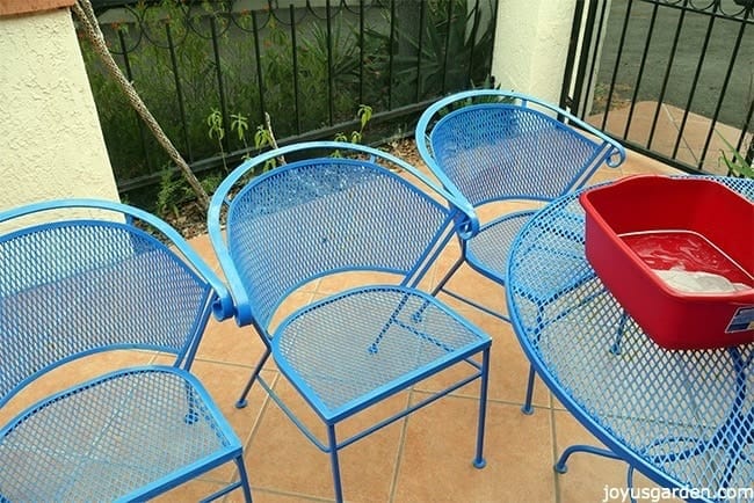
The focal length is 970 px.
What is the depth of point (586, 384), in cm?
163.1
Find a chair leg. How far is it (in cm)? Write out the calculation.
Location: (483, 410)
Edge pixels: (479, 467), (487, 348)
Span in pixels = sqrt((487 - 479)^2 + (467 - 348)^2) = 119 px
True span: about 26.6 cm
Depth = focal length * true span / span in pixels = 970 * 26.6 / 119 = 216.8 cm
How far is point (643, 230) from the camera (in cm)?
180.3
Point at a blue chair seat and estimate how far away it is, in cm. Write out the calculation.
Location: (368, 345)
Edge pixels: (277, 364), (477, 332)
Span in pixels = sqrt((477 - 277)^2 + (364 - 332)^2) = 203 px
True span: about 41.6 cm
Depth = focal length * true span / span in pixels = 970 * 41.6 / 203 = 198.8 cm
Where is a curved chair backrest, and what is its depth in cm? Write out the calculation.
Location: (325, 223)
Edge pixels: (214, 241), (466, 209)
Span in pixels = sqrt((466 - 214)^2 + (241 - 209)^2) = 254 px
True span: about 55.3 cm
Depth = focal length * true span / span in pixels = 970 * 55.3 / 254 = 211.2 cm
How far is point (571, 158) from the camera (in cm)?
241.4
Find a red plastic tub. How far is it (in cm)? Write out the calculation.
Location: (676, 256)
Edge pixels: (609, 184), (753, 340)
Span in pixels = sqrt((753 - 609)^2 + (340 - 184)^2) = 212 px
True span: about 37.4 cm
Depth = focal length * true span / span in pixels = 970 * 37.4 / 212 = 171.1 cm
